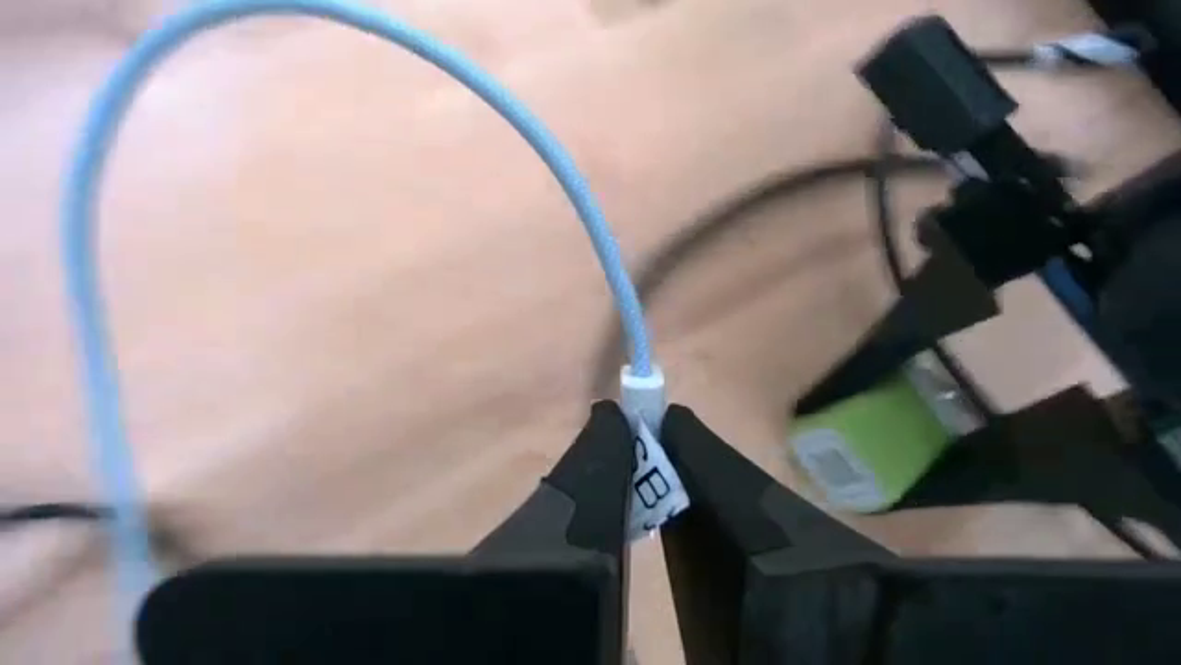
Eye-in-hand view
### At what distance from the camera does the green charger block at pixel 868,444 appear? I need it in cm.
Approximately 18.2 cm.

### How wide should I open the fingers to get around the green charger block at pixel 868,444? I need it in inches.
1.2 in

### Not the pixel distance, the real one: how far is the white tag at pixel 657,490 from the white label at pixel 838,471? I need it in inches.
Around 5.0 in, point to point.

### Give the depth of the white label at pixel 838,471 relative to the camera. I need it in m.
Looks like 0.193 m.

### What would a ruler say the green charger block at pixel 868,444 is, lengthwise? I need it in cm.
Estimated 4.5 cm.

